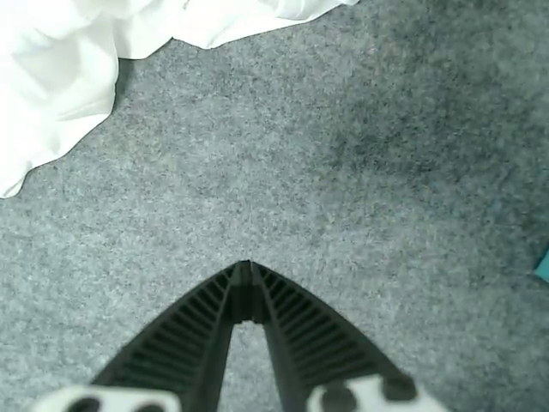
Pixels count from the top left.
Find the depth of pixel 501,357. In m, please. The range from the camera to pixel 501,357 is 0.212 m.
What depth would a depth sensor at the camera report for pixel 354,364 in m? The camera depth at pixel 354,364 is 0.084 m.
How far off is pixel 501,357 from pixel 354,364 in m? The distance from pixel 354,364 to pixel 501,357 is 0.174 m.
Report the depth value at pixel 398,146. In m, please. From the look of it, pixel 398,146 is 0.194 m from the camera.
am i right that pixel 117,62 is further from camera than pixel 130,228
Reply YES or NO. NO
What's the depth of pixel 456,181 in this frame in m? In camera coordinates, pixel 456,181 has a depth of 0.195 m.
